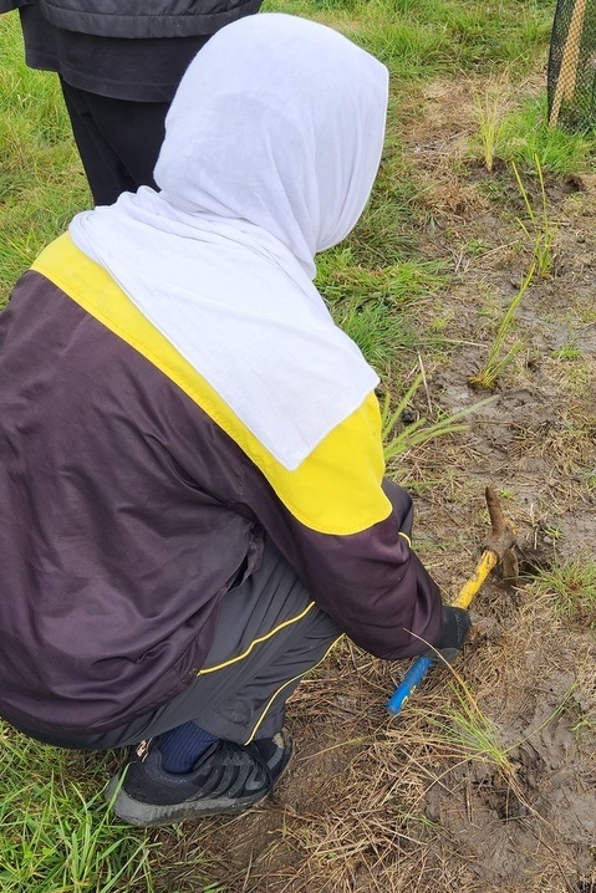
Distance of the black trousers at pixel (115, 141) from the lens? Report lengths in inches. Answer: 83.0 in
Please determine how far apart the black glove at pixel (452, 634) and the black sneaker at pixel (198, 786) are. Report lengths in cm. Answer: 42.0 cm
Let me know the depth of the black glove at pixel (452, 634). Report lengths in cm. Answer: 180.7 cm
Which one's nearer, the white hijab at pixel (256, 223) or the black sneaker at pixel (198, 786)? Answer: the white hijab
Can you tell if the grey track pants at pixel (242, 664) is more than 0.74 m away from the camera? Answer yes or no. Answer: yes
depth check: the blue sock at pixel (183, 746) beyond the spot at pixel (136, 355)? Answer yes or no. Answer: yes
